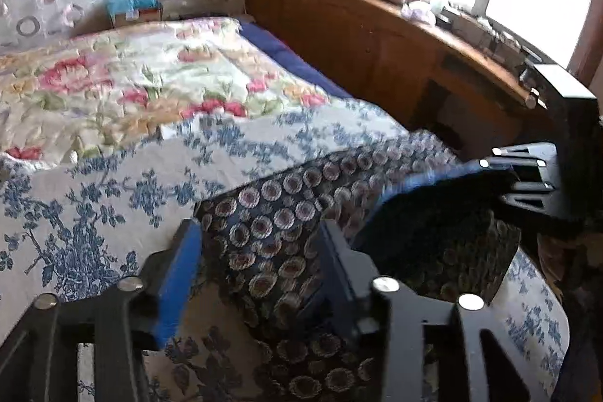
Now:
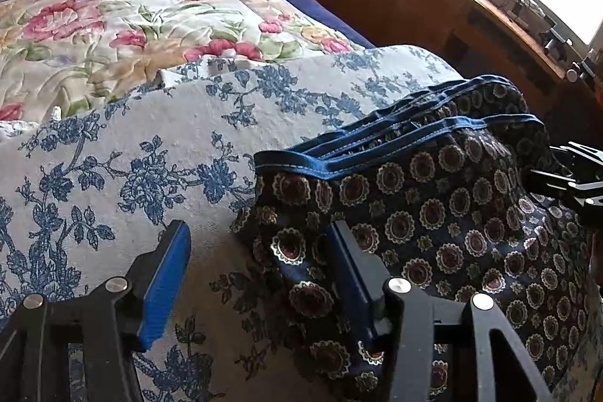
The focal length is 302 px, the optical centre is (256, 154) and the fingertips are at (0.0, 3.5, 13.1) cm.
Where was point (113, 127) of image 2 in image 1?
[126, 164]
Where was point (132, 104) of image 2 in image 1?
[138, 150]
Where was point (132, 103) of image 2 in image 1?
[138, 150]
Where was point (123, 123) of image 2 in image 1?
[132, 163]
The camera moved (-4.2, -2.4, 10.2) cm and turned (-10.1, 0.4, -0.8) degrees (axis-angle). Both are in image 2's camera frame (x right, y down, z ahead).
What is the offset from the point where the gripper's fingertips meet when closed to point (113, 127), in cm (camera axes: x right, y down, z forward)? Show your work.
In image 1: (126, 164)
Lens distortion: too large to triangulate
Depth by eye ≈ 15.2 cm
Right of the camera ≈ -7.9 cm
Down from the camera ≈ -1.5 cm
From the fingertips = (right, down, depth) - fingertips = (-7.9, -1.5, 15.2) - (0.0, 3.5, 13.1) = (-7.9, -5.0, 2.1) cm
Between the fingers? no
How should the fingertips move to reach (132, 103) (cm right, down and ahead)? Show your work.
In image 1: (138, 150)
Lens distortion: small
With the camera's turn undone = (138, 150) rotated by (10.1, -0.4, 0.8) degrees = (134, 94)
Disparity in y = 94 - 103 = -9 px, too small to triangulate
Depth by eye ≈ 16.4 cm
Right of the camera ≈ -7.3 cm
Down from the camera ≈ -3.0 cm
From the fingertips = (right, down, depth) - fingertips = (-7.3, -3.0, 16.4) - (0.0, 3.5, 13.1) = (-7.3, -6.5, 3.3) cm
Between the fingers? no
